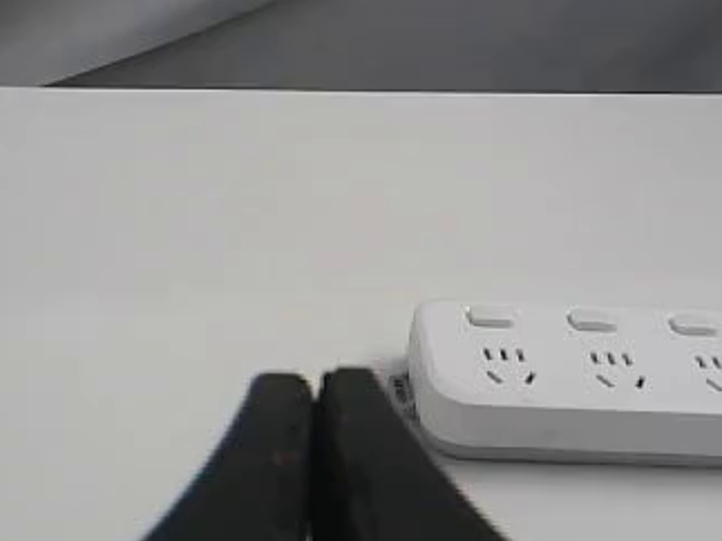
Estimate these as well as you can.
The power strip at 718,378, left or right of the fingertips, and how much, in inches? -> right 5.8 inches
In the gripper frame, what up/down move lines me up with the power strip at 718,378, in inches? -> down 5.1 inches
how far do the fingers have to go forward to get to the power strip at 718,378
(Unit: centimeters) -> around 25.1 centimeters
